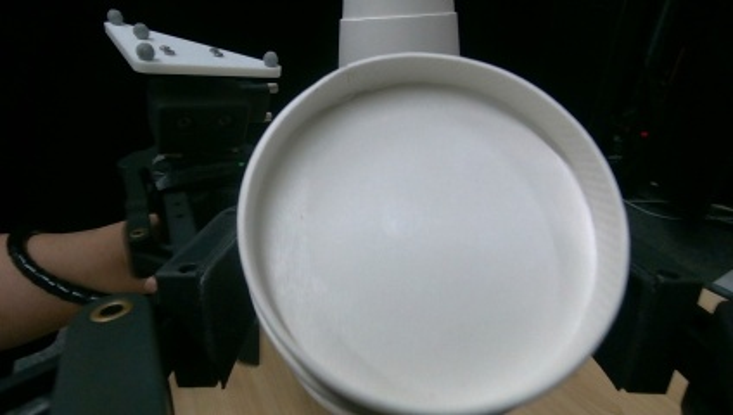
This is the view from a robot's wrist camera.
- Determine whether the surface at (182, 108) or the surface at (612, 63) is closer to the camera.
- the surface at (182, 108)
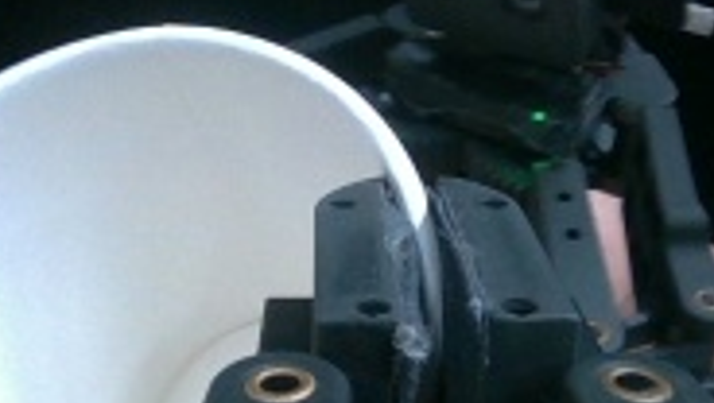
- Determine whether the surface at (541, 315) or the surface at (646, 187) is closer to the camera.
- the surface at (541, 315)
